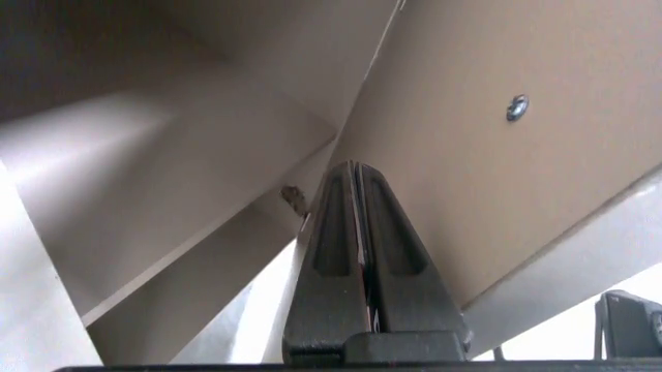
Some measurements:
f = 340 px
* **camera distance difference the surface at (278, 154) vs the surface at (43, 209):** 14 cm.
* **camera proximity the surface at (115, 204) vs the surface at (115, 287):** The surface at (115, 287).
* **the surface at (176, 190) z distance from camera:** 34 cm.
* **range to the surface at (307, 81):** 47 cm.
